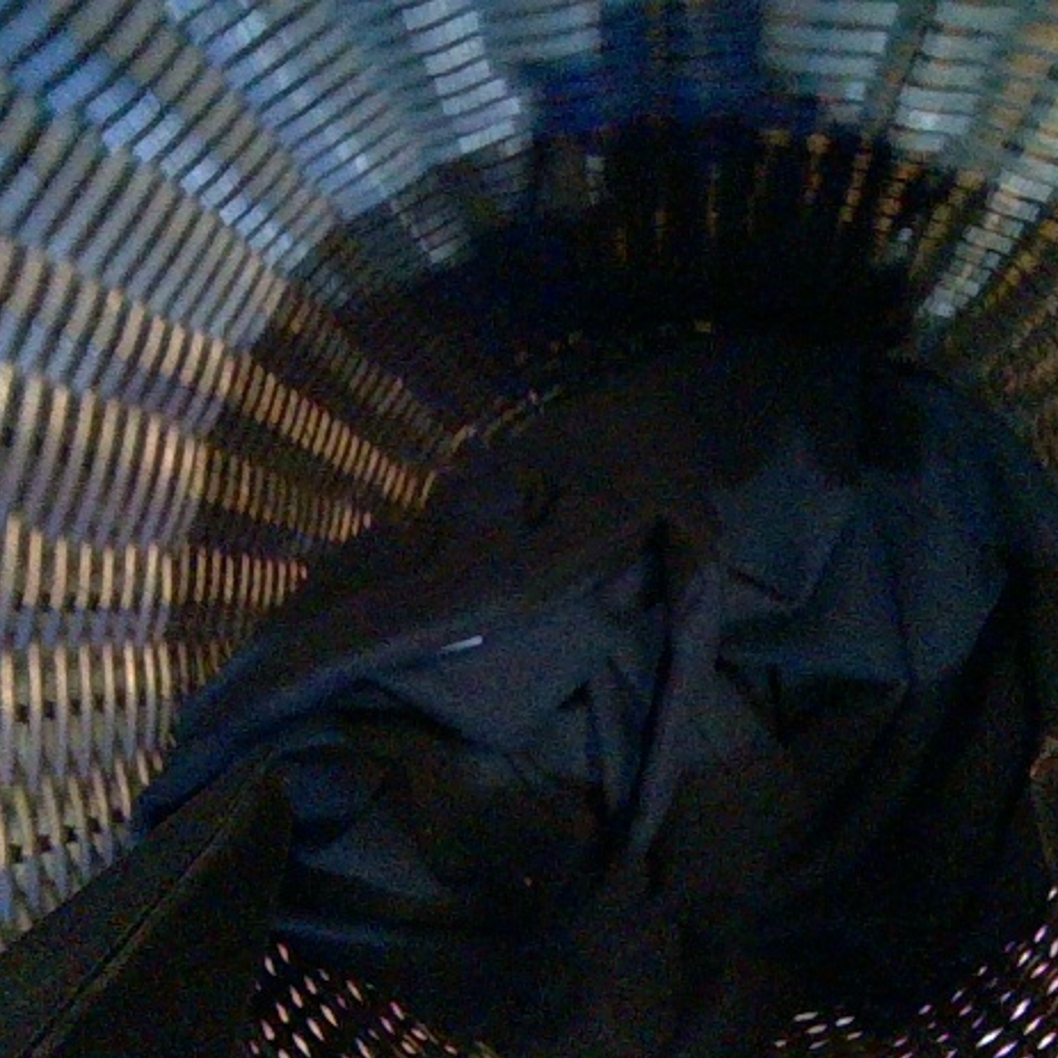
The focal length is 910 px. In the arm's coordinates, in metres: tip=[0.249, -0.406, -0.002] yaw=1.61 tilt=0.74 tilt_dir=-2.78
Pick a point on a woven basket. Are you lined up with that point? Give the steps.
Woven basket: pixel (39, 458)
Going straight down, the gripper lands at: (757, 733)
Error right in the image ≈ -0.196 m
Error up in the image ≈ 0.075 m
Image right, in the arm's axes = (cos(yaw), sin(yaw)) = (cos(1.61), sin(1.61)) = (-0.039, 0.999)
Image up, in the arm's axes = (-sin(yaw), cos(yaw)) = (-0.999, -0.039)
Move = error right · image right + error up · image up = -0.196 · (-0.039, 0.999) + 0.075 · (-0.999, -0.039) = (-0.067, -0.199) m
New position = tip + move = (0.249, -0.406) + (-0.067, -0.199) = (0.182, -0.605) m
Distance to move = √((-0.067)² + (-0.199)²) = 0.210 m
Lined up (within 0.02 m)? 0.210 ≥ 0.02, so no
